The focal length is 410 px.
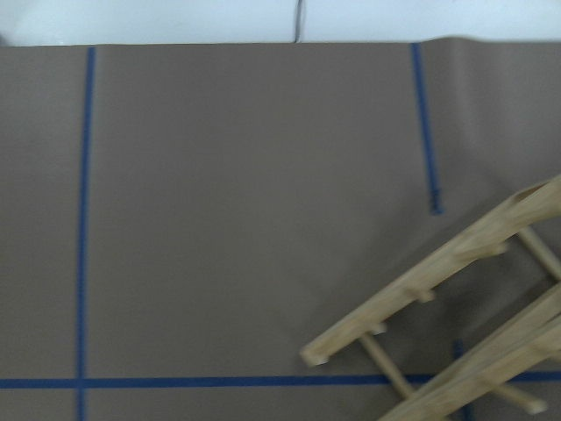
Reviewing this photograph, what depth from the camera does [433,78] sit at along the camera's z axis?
53.8cm

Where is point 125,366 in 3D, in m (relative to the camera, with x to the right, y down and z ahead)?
(-0.176, 0.175, 0.461)

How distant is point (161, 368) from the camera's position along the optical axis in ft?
1.501

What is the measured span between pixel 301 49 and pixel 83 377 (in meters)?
0.481

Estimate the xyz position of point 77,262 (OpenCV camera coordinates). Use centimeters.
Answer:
(-24.1, 6.0, 48.3)

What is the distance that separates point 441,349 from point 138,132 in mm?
446

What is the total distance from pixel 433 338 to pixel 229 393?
0.239 metres

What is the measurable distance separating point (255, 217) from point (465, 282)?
0.840 ft

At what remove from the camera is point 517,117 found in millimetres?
503

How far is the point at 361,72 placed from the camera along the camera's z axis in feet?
1.721

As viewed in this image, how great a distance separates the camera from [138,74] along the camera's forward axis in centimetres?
53.4

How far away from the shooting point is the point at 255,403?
1.460 ft

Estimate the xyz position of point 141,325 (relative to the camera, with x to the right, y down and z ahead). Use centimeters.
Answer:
(-16.0, 13.1, 46.8)

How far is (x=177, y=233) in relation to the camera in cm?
48.0

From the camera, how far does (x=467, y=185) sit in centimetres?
49.9

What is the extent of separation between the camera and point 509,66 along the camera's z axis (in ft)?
1.687

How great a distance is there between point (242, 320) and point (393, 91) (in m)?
0.338

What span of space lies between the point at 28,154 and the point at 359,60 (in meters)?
0.438
